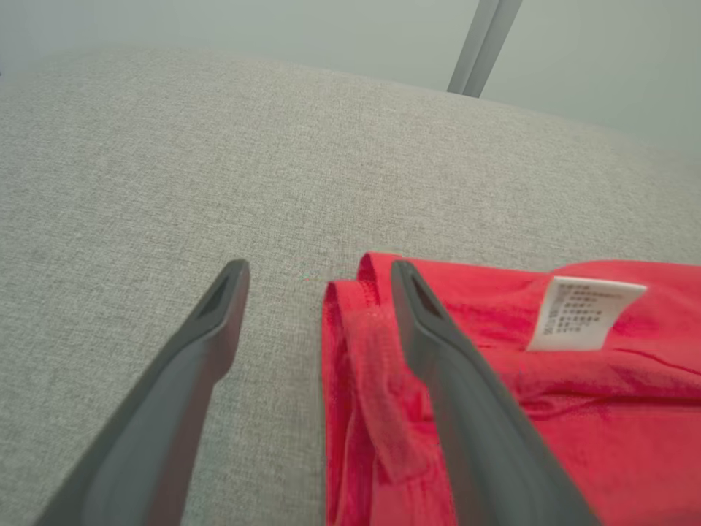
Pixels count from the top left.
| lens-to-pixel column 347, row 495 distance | 117 mm. |
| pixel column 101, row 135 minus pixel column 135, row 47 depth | -122 mm. |
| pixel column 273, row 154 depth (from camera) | 227 mm. |
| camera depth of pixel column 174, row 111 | 245 mm. |
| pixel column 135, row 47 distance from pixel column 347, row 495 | 432 mm. |
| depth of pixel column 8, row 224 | 155 mm. |
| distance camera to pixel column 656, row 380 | 156 mm. |
